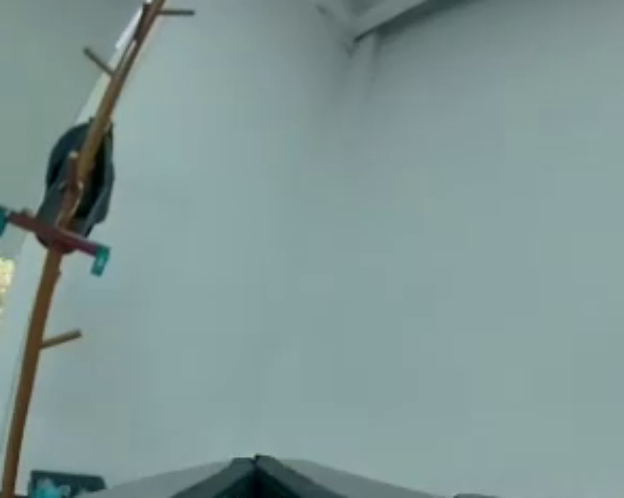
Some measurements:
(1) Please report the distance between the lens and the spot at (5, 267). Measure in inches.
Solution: 34 in
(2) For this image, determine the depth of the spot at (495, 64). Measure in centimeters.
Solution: 100 cm
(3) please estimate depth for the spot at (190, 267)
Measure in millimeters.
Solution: 1151 mm
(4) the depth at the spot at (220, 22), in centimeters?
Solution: 130 cm
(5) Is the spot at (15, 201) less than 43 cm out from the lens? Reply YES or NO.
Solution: NO
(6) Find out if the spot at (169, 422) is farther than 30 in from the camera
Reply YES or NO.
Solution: YES
